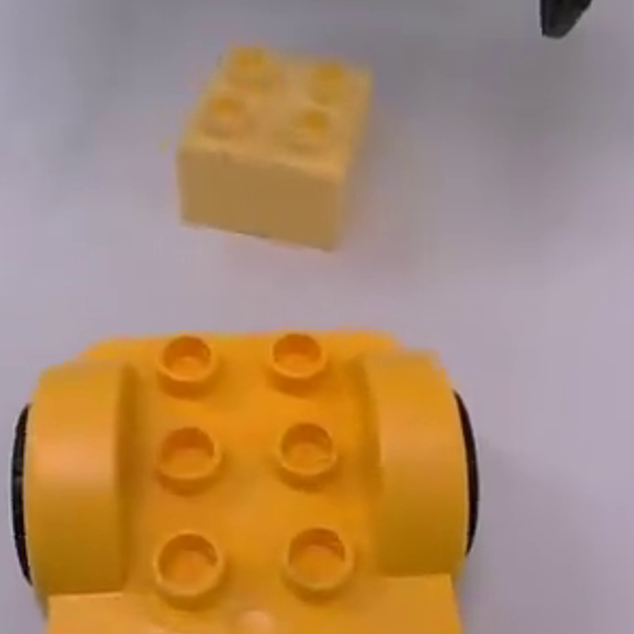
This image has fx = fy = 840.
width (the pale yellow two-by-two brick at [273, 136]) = 3.3 cm
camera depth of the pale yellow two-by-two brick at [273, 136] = 15.9 cm
